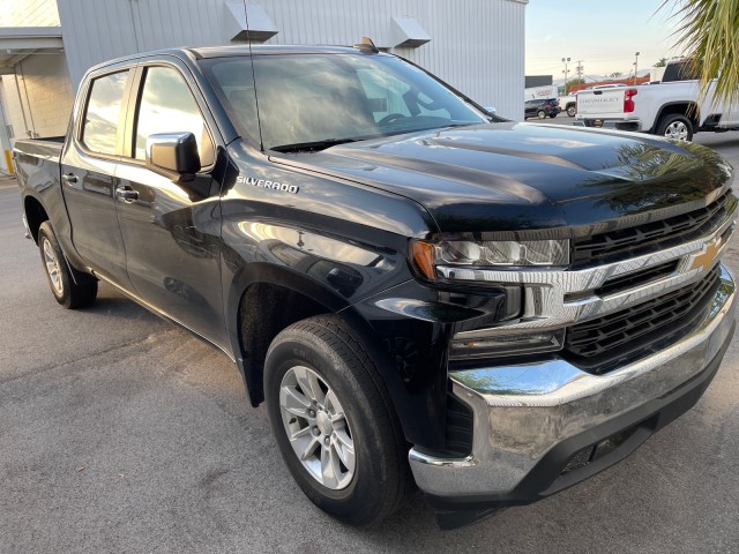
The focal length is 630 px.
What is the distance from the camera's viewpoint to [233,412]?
3.50m

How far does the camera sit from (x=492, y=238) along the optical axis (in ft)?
6.19

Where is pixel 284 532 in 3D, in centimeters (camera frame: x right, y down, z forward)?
(-34, 102, 251)

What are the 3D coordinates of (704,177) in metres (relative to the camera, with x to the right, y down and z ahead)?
(1.26, -0.37, 2.36)

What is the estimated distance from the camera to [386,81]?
3623 millimetres

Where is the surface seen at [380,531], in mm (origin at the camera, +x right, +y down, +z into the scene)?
(43, 1000, 2471)

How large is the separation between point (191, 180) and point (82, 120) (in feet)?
6.47

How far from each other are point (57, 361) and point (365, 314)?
3185 mm

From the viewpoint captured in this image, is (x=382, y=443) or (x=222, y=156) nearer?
(x=382, y=443)

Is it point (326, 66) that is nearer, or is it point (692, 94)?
point (326, 66)

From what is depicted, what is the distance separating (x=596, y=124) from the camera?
1384cm

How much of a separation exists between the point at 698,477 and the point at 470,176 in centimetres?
166

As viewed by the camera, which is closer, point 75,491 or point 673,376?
point 673,376

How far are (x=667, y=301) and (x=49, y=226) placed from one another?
4690 mm

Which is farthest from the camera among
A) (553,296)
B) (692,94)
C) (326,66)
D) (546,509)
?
(692,94)

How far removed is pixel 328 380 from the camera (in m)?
2.23

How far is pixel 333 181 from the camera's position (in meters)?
2.25

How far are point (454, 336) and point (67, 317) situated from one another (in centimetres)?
441

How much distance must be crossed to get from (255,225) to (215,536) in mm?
1248

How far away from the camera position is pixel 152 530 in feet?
8.38

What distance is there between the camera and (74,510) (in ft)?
8.93

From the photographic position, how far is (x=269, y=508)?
2662 mm

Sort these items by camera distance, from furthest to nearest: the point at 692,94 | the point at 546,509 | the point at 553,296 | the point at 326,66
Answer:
the point at 692,94, the point at 326,66, the point at 546,509, the point at 553,296
